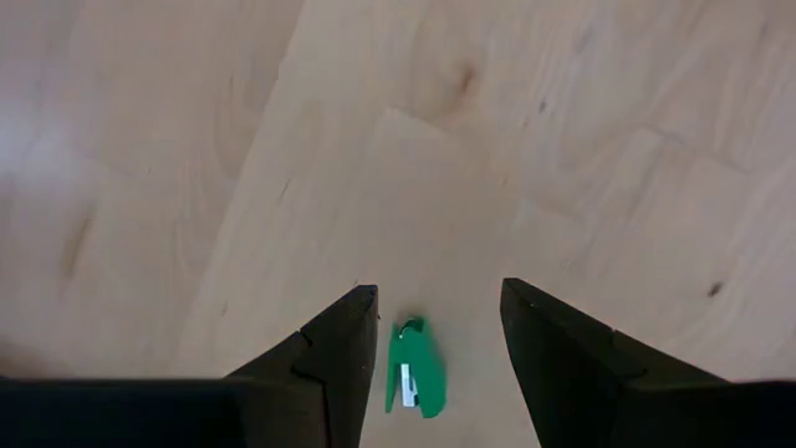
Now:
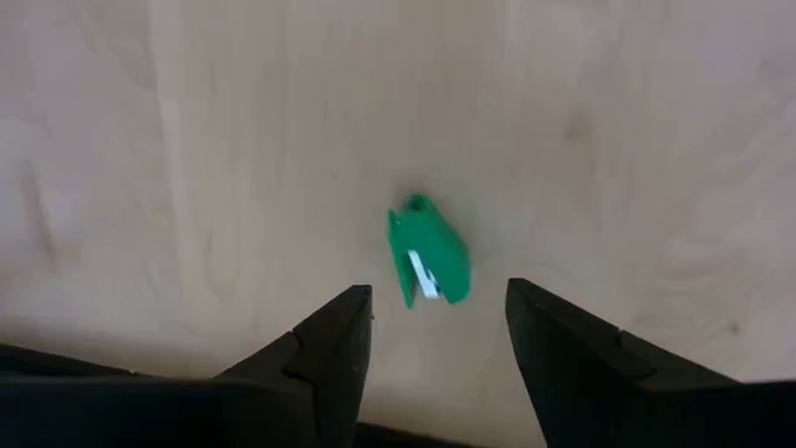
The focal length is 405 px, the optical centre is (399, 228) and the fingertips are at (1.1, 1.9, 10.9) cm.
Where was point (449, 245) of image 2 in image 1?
[435, 361]
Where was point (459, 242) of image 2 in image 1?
[442, 362]
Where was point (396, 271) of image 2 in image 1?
[386, 378]
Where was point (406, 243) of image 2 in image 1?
[402, 354]
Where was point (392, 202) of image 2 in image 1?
[397, 317]
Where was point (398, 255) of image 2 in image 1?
[392, 365]
